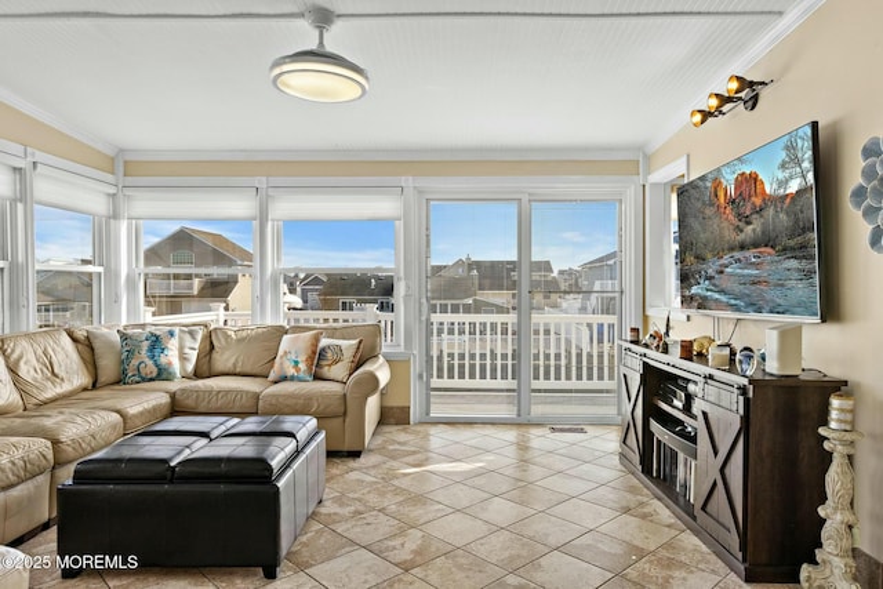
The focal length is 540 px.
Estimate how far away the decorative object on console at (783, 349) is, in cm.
224.6
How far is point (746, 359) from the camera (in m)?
2.379
